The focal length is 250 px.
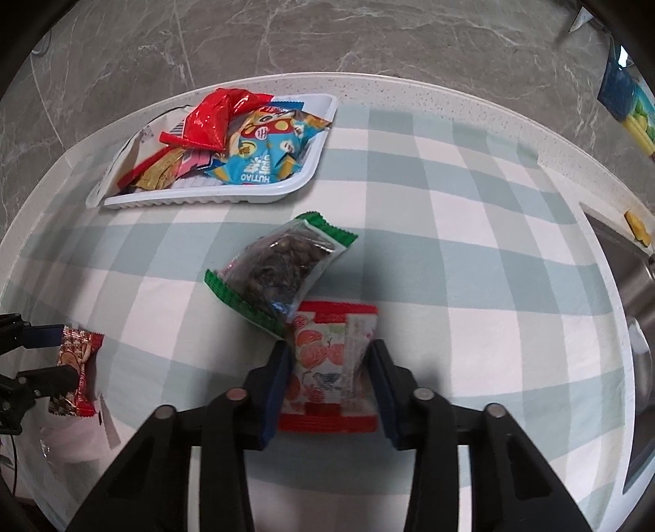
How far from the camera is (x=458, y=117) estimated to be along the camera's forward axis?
0.237m

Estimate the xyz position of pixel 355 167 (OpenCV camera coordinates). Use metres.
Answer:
(0.024, -0.101, 0.203)

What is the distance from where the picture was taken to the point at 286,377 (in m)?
0.099

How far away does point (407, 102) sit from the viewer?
9.44 inches

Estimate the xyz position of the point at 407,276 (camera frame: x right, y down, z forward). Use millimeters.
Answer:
(48, -4, 148)

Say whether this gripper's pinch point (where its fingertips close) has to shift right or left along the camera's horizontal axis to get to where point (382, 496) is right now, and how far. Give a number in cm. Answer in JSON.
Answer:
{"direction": "right", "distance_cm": 2.5}

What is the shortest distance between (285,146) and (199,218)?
0.089 m

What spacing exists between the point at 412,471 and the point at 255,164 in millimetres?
215

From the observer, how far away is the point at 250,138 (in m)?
0.161

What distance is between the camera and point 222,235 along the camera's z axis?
169mm

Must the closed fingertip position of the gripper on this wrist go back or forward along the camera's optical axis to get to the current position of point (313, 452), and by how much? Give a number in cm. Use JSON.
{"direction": "back", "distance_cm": 2.9}

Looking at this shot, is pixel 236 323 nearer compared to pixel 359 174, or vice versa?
pixel 236 323

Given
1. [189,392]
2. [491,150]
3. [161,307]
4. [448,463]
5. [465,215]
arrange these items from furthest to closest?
[491,150] → [465,215] → [161,307] → [189,392] → [448,463]

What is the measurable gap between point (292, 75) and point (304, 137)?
161mm

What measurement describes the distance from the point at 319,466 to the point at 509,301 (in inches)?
6.00

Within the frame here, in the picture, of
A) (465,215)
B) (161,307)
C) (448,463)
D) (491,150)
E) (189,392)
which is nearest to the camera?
(448,463)

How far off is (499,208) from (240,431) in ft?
0.801

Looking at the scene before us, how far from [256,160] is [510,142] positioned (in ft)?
1.066

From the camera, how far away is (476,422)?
0.062 m

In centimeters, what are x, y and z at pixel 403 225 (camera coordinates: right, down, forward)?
(5.3, -4.0, 16.8)

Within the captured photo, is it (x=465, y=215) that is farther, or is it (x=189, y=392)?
(x=465, y=215)

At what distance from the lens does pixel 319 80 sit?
23.1 centimetres

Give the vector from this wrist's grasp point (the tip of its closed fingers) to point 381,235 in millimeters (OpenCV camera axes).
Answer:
(35, -68, 35)

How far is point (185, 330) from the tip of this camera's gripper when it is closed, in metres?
0.088

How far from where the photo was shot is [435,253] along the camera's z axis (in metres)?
0.156

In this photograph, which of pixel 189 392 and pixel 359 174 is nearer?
pixel 189 392

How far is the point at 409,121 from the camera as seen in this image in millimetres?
249
